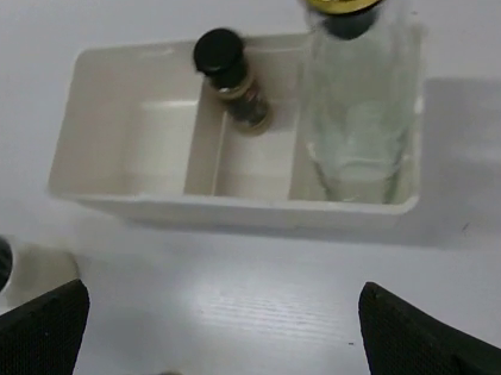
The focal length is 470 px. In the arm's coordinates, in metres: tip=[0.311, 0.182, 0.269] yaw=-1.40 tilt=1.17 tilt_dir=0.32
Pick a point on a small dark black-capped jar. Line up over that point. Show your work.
Small dark black-capped jar: at (220, 61)
Going straight down, the gripper lands at: (342, 335)
Error right in the image ~ -0.059 m
Error up in the image ~ 0.191 m
Image right, in the arm's axes = (cos(yaw), sin(yaw)) = (cos(-1.40), sin(-1.40)) = (0.170, -0.985)
Image up, in the arm's axes = (-sin(yaw), cos(yaw)) = (0.985, 0.170)
Move = error right * image right + error up * image up = -0.059 * (0.170, -0.985) + 0.191 * (0.985, 0.170) = (0.178, 0.091) m
New position = tip + move = (0.311, 0.182) + (0.178, 0.091) = (0.489, 0.273) m
Distance to move = sqrt(0.178**2 + 0.091**2) = 0.200 m
Lined up before moving (within 0.02 m)? 0.200 >= 0.02, so no
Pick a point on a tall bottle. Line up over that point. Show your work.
Tall bottle: at (357, 74)
Going straight down, the gripper lands at: (342, 335)
Error right in the image ~ 0.043 m
Error up in the image ~ 0.098 m
Image right, in the arm's axes = (cos(yaw), sin(yaw)) = (cos(-1.40), sin(-1.40)) = (0.170, -0.985)
Image up, in the arm's axes = (-sin(yaw), cos(yaw)) = (0.985, 0.170)
Move = error right * image right + error up * image up = 0.043 * (0.170, -0.985) + 0.098 * (0.985, 0.170) = (0.104, -0.026) m
New position = tip + move = (0.311, 0.182) + (0.104, -0.026) = (0.415, 0.156) m
Distance to move = sqrt(0.104**2 + (-0.026)**2) = 0.107 m
Lined up before moving (within 0.02 m)? 0.107 >= 0.02, so no
